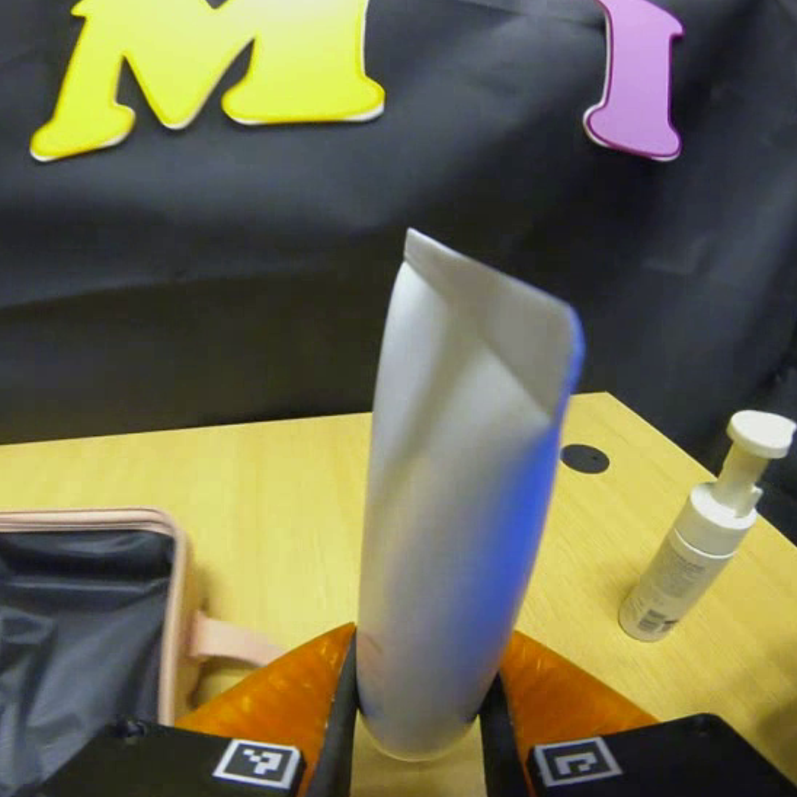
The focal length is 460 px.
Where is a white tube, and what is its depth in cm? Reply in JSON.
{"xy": [453, 496], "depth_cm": 7.5}
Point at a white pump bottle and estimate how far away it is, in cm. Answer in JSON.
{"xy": [700, 538], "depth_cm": 20.7}
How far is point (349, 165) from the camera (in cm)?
34.3
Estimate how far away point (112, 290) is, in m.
0.34
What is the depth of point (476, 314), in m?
0.07
